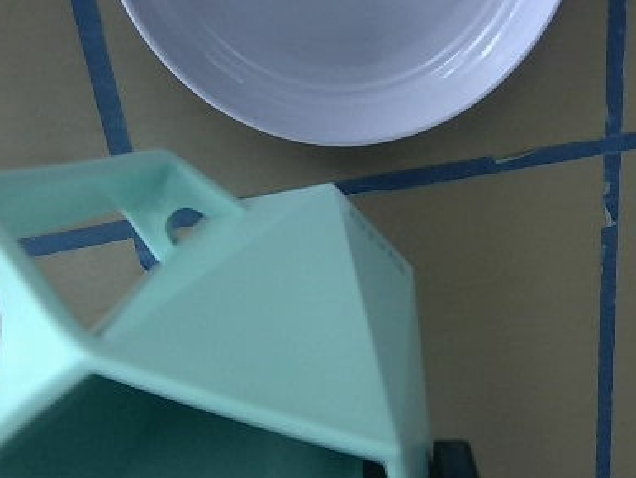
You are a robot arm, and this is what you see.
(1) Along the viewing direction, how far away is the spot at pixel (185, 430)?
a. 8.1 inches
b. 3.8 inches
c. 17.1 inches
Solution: a.
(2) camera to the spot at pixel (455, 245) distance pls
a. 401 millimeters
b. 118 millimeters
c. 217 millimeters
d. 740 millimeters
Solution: a.
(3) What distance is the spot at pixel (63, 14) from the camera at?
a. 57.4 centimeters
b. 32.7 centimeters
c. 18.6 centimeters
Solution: b.
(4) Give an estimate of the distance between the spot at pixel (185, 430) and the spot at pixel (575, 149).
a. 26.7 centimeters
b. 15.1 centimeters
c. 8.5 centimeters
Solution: a.
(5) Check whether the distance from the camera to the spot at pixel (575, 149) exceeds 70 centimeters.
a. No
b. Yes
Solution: a.
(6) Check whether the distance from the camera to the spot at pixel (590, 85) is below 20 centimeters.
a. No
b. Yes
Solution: a.
